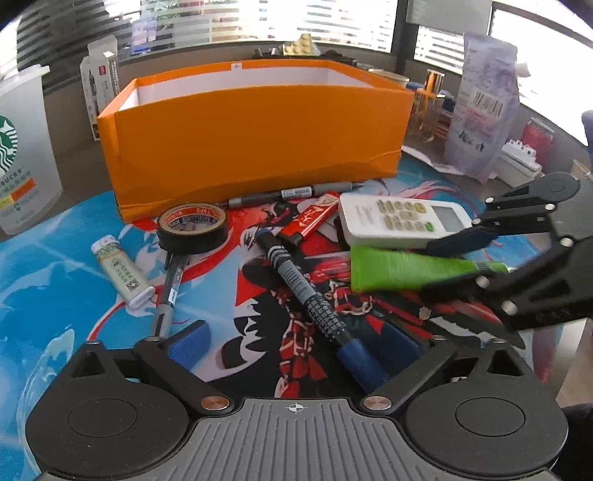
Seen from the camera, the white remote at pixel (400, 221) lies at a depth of 20.8 cm.
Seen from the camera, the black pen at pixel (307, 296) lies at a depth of 16.5 cm.
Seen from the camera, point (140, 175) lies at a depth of 19.0 cm.
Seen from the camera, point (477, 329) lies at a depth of 16.3 cm.
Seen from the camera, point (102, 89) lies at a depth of 29.4 cm.
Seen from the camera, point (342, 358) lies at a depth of 14.1 cm.
